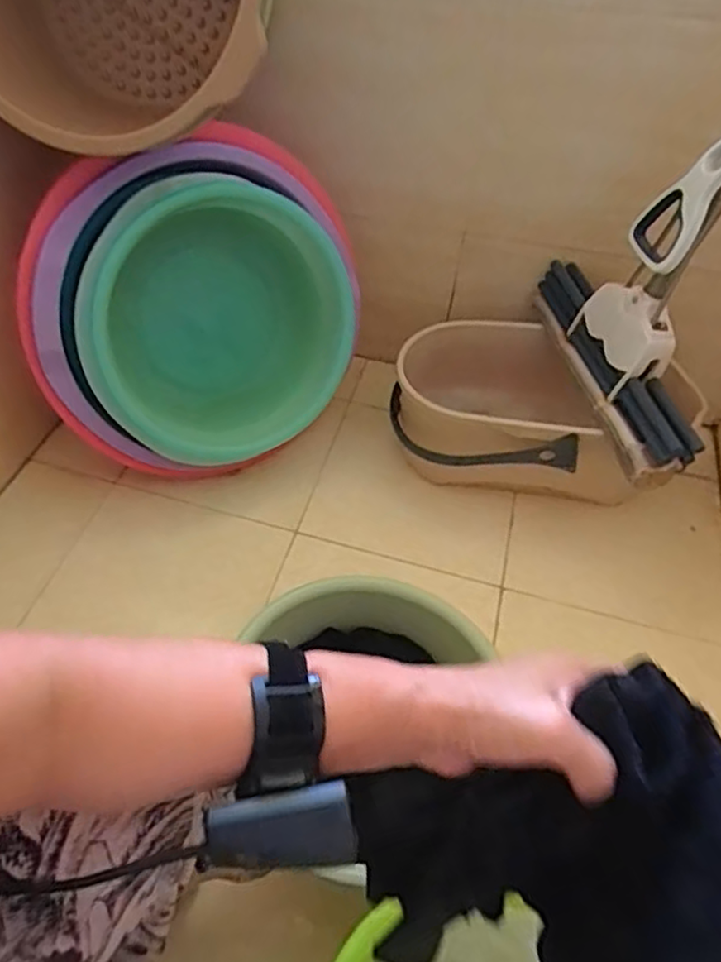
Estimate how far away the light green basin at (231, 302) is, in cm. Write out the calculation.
Edges: (214, 173), (214, 465)
True span: about 42.9 cm
Span in pixels = 465 - 173 = 292 px
Focal length: about 660 px
Depth = focal length * true span / span in pixels = 660 * 42.9 / 292 = 97.0 cm
